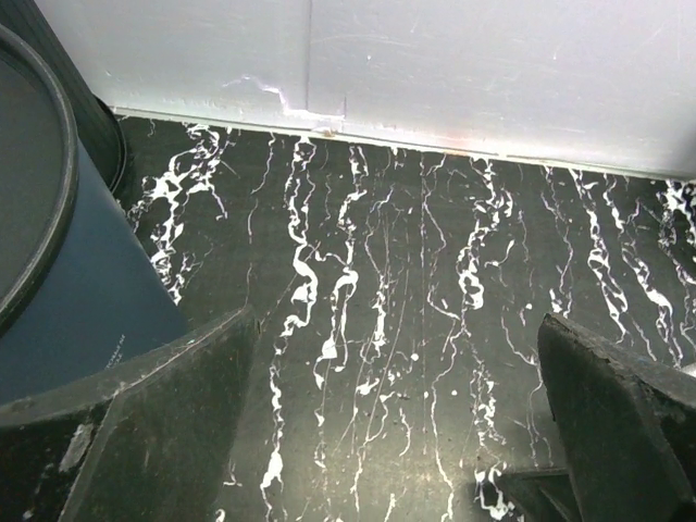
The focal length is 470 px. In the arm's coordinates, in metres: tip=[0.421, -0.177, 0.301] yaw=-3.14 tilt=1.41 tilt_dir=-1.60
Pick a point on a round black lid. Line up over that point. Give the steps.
Round black lid: pixel (12, 125)
Spot straight below the gripper: (334, 458)
Gap right in the image ≈ -0.167 m
Gap up in the image ≈ 0.097 m
Image right, in the arm's axes = (cos(yaw), sin(yaw)) = (cos(-3.14), sin(-3.14)) = (-1.000, -0.002)
Image up, in the arm's axes = (-sin(yaw), cos(yaw)) = (0.002, -1.000)
Move = gap right * image right + gap up * image up = -0.167 * (-1.000, -0.002) + 0.097 * (0.002, -1.000) = (0.167, -0.097) m
Goal = tip + move = (0.421, -0.177) + (0.167, -0.097) = (0.588, -0.274) m
Distance to move = sqrt(0.167^2 + (-0.097)^2) = 0.193 m
Lined up already (within 0.02 m)? 0.193 >= 0.02, so no
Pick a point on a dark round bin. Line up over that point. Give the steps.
Dark round bin: pixel (32, 258)
Spot straight below the gripper: (334, 458)
Gap right in the image ≈ -0.139 m
Gap up in the image ≈ 0.035 m
Image right, in the arm's axes = (cos(yaw), sin(yaw)) = (cos(-3.14), sin(-3.14)) = (-1.000, -0.002)
Image up, in the arm's axes = (-sin(yaw), cos(yaw)) = (0.002, -1.000)
Move = gap right * image right + gap up * image up = -0.139 * (-1.000, -0.002) + 0.035 * (0.002, -1.000) = (0.139, -0.035) m
Goal = tip + move = (0.421, -0.177) + (0.139, -0.035) = (0.560, -0.212) m
Distance to move = sqrt(0.139^2 + (-0.035)^2) = 0.143 m
Lined up already (within 0.02 m)? 0.143 >= 0.02, so no
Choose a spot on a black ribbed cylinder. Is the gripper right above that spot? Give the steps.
Black ribbed cylinder: pixel (104, 140)
Spot straight below the gripper: (334, 458)
Gap right in the image ≈ -0.245 m
Gap up in the image ≈ 0.268 m
Image right, in the arm's axes = (cos(yaw), sin(yaw)) = (cos(-3.14), sin(-3.14)) = (-1.000, -0.002)
Image up, in the arm's axes = (-sin(yaw), cos(yaw)) = (0.002, -1.000)
Move = gap right * image right + gap up * image up = -0.245 * (-1.000, -0.002) + 0.268 * (0.002, -1.000) = (0.246, -0.268) m
Goal = tip + move = (0.421, -0.177) + (0.246, -0.268) = (0.667, -0.445) m
Distance to move = sqrt(0.246^2 + (-0.268)^2) = 0.364 m
Lined up (within 0.02 m)? 0.364 >= 0.02, so no
